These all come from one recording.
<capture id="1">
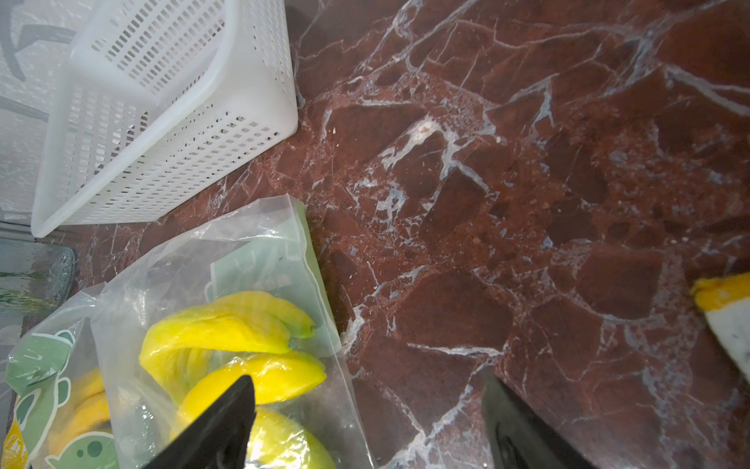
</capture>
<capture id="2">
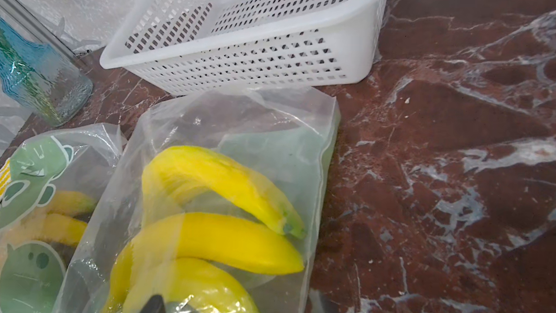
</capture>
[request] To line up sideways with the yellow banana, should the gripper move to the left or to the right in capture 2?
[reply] Left
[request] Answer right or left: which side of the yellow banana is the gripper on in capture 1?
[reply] Right
